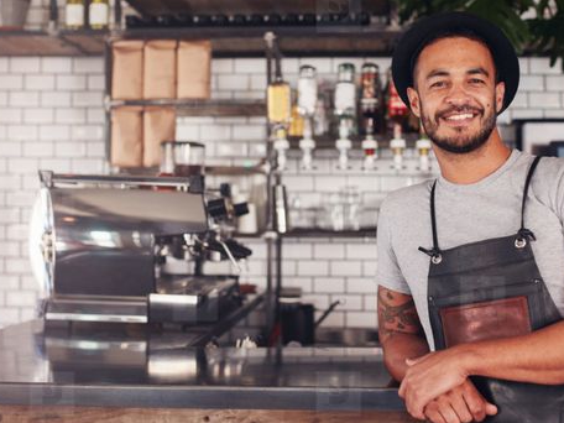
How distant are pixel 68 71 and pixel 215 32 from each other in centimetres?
113

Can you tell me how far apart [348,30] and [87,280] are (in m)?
1.93

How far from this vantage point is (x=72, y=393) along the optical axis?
6.34ft

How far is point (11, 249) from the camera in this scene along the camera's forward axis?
15.9ft

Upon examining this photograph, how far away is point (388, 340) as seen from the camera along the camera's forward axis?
1.81 metres

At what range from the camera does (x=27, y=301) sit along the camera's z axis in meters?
4.80

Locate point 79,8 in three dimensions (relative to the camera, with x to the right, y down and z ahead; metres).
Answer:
(-1.08, -1.09, 4.29)

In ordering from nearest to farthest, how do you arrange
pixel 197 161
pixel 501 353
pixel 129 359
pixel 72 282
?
1. pixel 501 353
2. pixel 129 359
3. pixel 72 282
4. pixel 197 161

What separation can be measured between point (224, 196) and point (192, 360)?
1.24 metres

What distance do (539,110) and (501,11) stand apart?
941mm

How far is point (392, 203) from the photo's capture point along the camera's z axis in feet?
5.86

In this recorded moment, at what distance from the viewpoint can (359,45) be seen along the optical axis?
4.31 m

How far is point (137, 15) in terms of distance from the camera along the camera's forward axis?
4560 mm

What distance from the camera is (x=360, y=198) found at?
14.8ft

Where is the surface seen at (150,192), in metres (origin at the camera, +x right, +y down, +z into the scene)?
(-0.48, -0.07, 2.93)

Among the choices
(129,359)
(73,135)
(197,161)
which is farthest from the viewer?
(73,135)

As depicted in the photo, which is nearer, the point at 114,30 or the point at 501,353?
the point at 501,353

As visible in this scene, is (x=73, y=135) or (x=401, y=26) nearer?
(x=401, y=26)

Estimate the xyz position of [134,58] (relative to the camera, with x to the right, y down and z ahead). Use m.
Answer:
(-0.77, -0.80, 4.14)

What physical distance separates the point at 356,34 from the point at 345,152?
0.62m

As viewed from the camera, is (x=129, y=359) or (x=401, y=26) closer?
(x=129, y=359)

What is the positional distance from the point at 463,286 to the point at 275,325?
2.73m

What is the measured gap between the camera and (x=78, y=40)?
435cm
